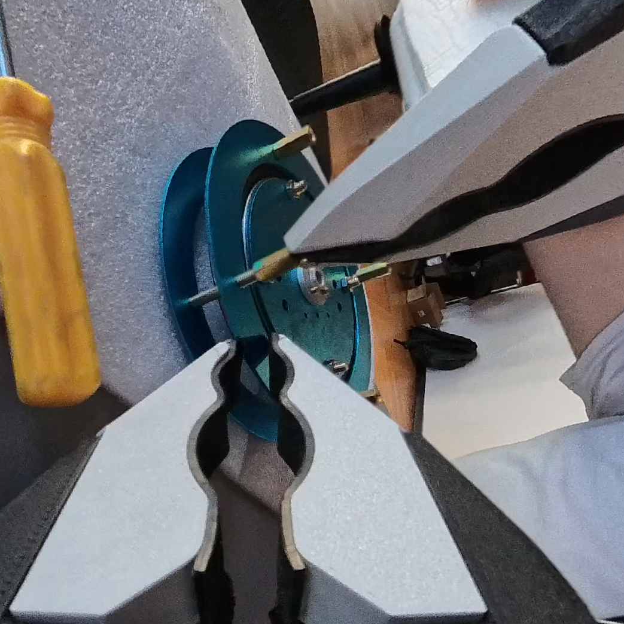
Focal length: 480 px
| the spot at pixel column 581, row 138 camera range (centimeters) | 14 |
| sensor-to-spot at pixel column 535, row 71 distance (centimeters) | 10 |
| distance from camera to the spot at pixel column 52, row 171 (centimeters) | 10 |
